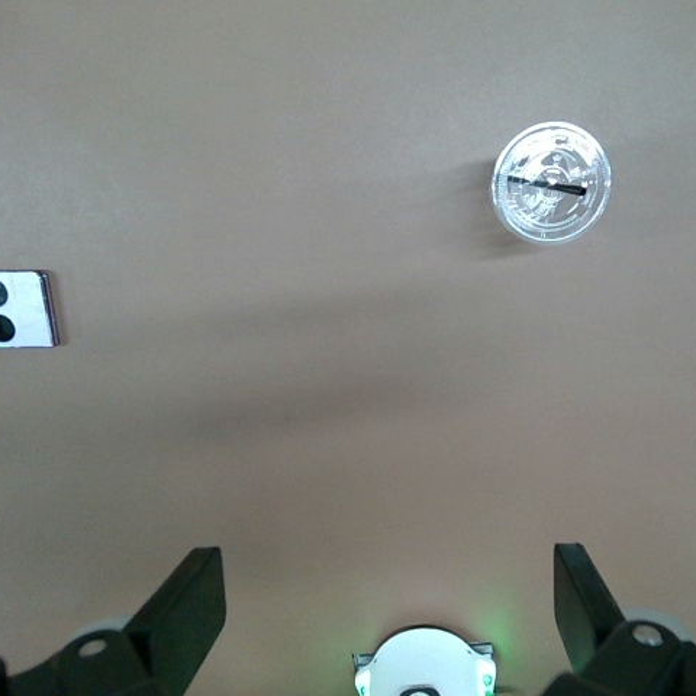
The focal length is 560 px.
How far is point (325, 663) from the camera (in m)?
0.761
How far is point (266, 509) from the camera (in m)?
0.699
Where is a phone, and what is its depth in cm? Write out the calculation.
Position in the image: (12, 297)
Edges: (9, 271), (22, 346)
Size in pixels = sqrt((22 - 9)^2 + (346 - 271)^2) = 76 px
Actual size: about 8.5 cm
Distance = focal length * actual size / size in pixels = 560 * 8.5 / 76 = 62.6 cm
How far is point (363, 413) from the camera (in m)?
0.666
